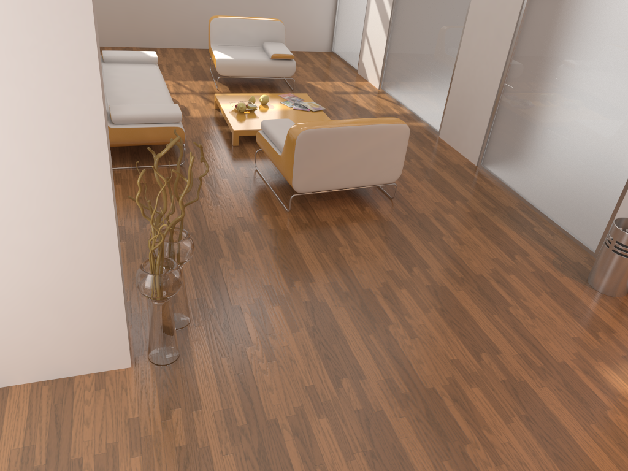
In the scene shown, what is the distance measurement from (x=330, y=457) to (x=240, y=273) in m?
1.34

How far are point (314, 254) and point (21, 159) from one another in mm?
1973

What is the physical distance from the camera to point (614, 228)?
3.35 meters

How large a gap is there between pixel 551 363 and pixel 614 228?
104 cm

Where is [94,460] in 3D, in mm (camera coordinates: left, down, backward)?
(870, 892, -2153)

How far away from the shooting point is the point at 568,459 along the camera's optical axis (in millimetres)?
2389

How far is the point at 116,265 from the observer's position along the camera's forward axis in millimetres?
2264

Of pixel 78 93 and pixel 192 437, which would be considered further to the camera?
pixel 192 437

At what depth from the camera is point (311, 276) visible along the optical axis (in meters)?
3.34

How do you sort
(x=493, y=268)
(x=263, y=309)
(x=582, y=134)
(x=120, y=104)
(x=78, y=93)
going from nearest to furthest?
(x=78, y=93) < (x=263, y=309) < (x=493, y=268) < (x=582, y=134) < (x=120, y=104)

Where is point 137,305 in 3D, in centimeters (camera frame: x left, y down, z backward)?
(96, 38, -296)

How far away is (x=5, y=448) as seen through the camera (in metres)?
2.16

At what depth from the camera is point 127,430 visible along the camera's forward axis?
2.29m

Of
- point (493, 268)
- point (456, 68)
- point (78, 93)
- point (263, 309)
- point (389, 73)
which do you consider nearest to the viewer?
point (78, 93)

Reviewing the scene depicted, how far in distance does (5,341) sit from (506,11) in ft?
14.1

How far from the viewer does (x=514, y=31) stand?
14.6ft

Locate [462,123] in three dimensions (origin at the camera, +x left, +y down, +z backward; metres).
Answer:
(-1.42, -1.08, -5.23)

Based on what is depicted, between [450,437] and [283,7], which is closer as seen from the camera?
[450,437]

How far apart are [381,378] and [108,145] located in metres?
1.65

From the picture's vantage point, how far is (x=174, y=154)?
15.2 ft

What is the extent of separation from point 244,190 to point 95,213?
7.00 feet

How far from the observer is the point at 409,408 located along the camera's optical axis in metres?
2.54

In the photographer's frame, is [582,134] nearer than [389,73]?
Yes
